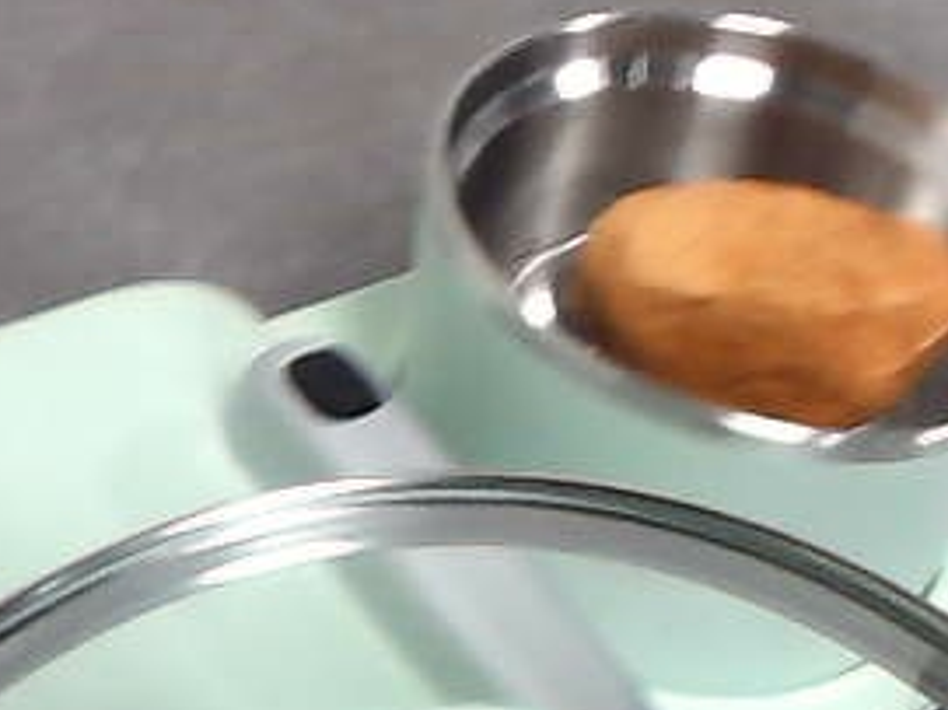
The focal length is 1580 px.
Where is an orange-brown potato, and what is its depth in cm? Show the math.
Location: (778, 299)
Edge pixels: (581, 249), (944, 340)
Size in the image = √((944 - 581)² + (340 - 249)²) = 374 px
Physical size ≈ 8.7 cm
Depth = focal length · physical size / size in the image = 1580 · 8.7 / 374 = 36.8 cm
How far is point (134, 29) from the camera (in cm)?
62.5
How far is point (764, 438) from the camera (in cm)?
32.0
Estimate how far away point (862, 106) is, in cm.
42.7
